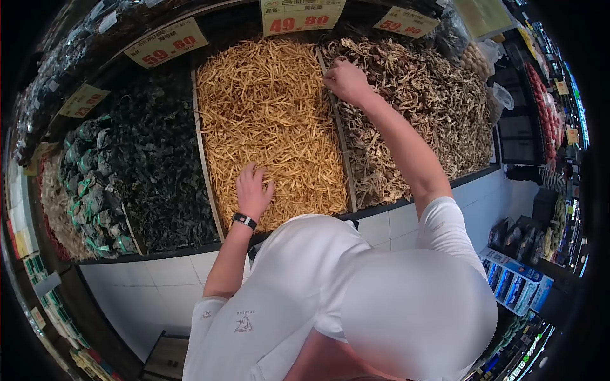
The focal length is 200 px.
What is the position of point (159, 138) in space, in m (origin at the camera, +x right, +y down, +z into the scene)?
(-0.395, -0.163, 0.442)

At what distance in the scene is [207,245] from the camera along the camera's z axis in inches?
23.24

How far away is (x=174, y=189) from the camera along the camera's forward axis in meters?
0.506

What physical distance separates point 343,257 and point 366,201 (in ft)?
1.255

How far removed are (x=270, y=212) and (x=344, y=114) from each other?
38.0cm

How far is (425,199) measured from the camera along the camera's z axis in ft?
0.994

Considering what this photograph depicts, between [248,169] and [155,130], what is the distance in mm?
313

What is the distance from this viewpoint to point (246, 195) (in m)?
0.514

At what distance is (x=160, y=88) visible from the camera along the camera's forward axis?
414mm

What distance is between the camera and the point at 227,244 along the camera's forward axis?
1.488ft

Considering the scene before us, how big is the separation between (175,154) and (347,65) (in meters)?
0.513

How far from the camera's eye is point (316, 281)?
0.866 ft

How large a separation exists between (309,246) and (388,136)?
26.8cm

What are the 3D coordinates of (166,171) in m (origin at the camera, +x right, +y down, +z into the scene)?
(-0.379, -0.069, 0.470)

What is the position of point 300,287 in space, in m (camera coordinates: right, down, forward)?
(0.005, 0.132, 0.259)

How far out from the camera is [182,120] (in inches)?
19.49

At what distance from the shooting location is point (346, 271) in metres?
0.261

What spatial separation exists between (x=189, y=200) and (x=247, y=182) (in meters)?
0.214
